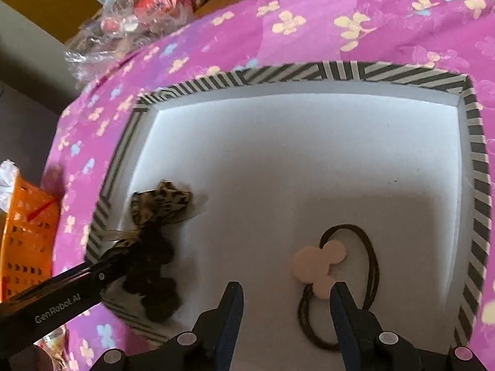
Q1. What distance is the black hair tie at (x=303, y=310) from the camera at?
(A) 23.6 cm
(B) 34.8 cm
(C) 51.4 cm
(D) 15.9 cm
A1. D

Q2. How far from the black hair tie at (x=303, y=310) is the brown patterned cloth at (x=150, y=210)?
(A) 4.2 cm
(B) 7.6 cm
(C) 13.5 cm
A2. C

